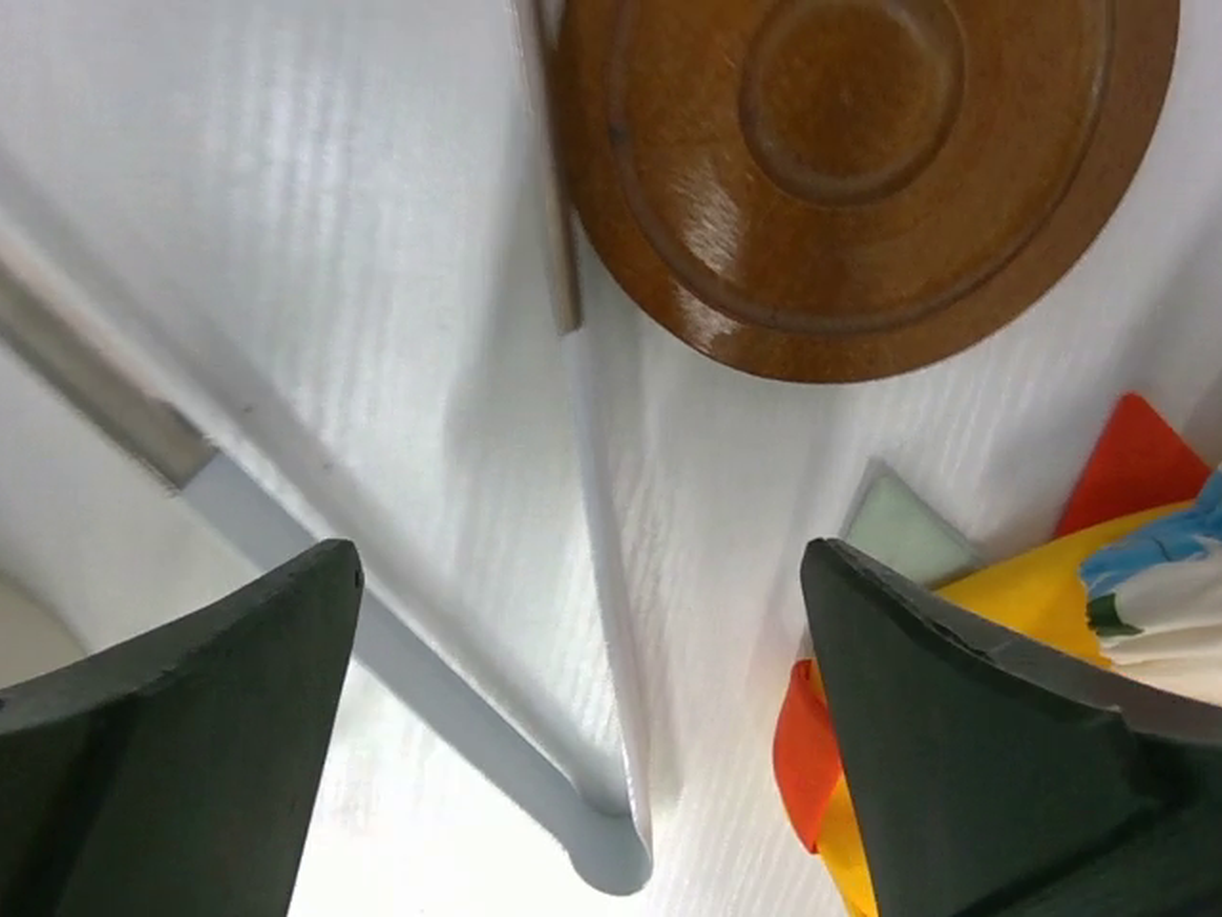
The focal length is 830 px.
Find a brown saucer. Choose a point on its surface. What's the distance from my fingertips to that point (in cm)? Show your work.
Where the fingertips would meet: pixel (578, 554), depth ≈ 15.0 cm
Brown saucer: pixel (852, 161), depth ≈ 15.3 cm
Ahead = object depth − fingertip depth = 15.3 − 15.0 = 0.3 cm
Right of the fingertips ≈ 5.1 cm
Down from the fingertips ≈ -7.3 cm
Straight-line distance = √(ahead² + right² + down²) = √(0.3² + 5.1² + (-7.3)²) = 8.9 cm
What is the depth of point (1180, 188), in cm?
16.1
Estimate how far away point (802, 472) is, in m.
0.185
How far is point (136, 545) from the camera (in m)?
0.194
